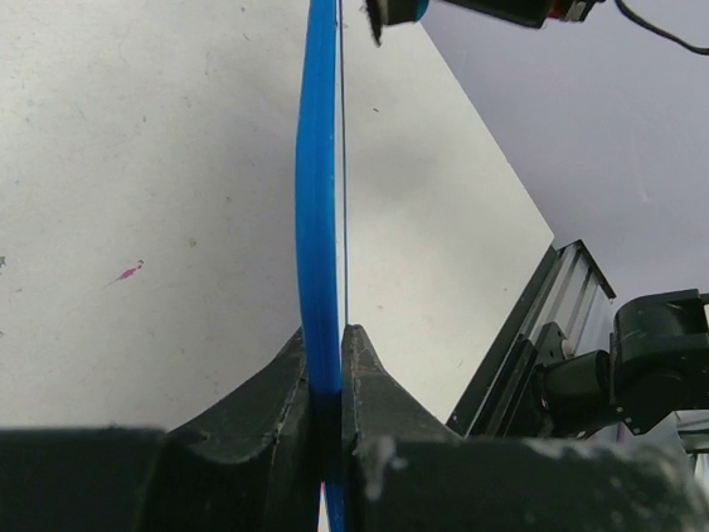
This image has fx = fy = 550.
<question>I'm checking: the spot at (513, 167) further than 100 cm from the camera? Answer yes or no.</question>
<answer>no</answer>
<question>Give me the range from the camera to the spot at (442, 85).</question>
<answer>63.1 cm</answer>
<question>What's the distance to the spot at (205, 199) from the camera position?</question>
<answer>31.6 cm</answer>
